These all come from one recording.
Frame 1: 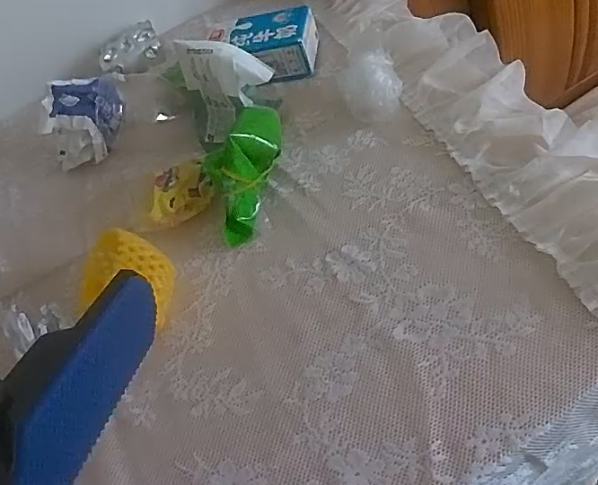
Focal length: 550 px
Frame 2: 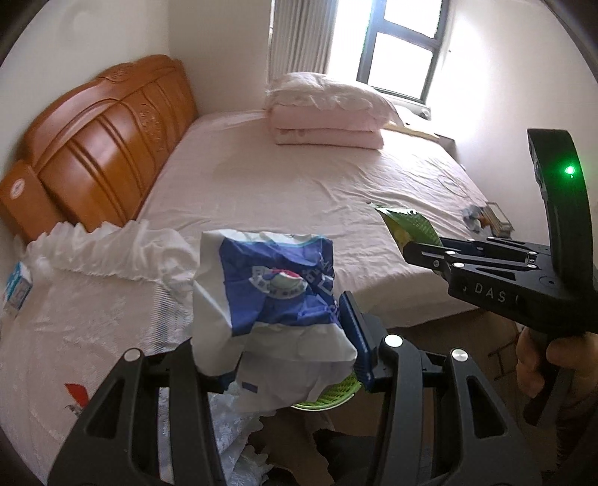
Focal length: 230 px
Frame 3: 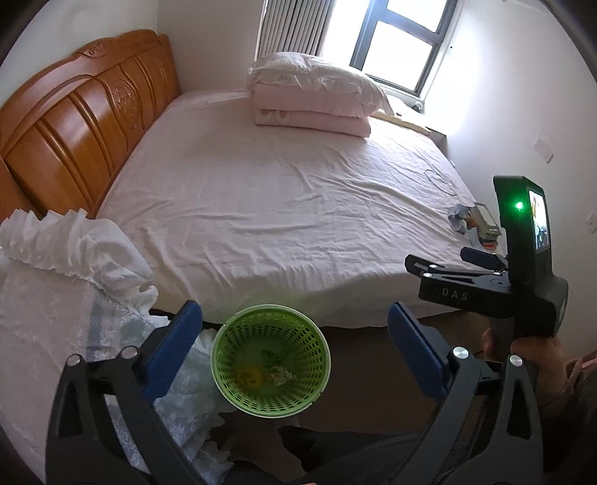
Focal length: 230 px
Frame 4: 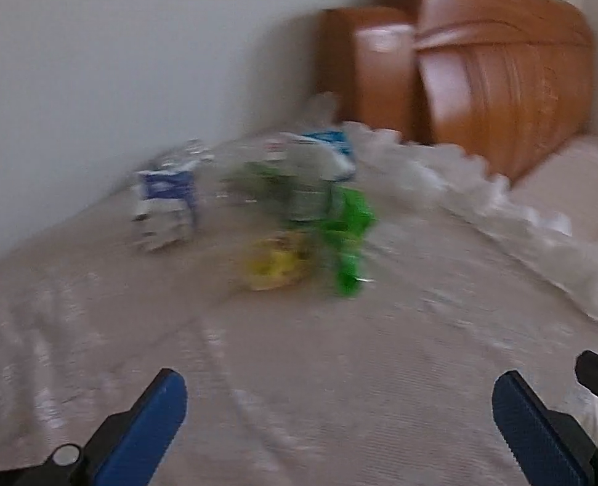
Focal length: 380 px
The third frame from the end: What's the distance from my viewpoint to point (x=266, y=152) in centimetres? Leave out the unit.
111.0
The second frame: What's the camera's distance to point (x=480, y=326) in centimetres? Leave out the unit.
101.5
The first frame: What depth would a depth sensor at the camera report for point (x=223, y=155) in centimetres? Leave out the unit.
39.1
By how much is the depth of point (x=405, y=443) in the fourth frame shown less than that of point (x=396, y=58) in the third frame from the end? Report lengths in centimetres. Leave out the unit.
147.5
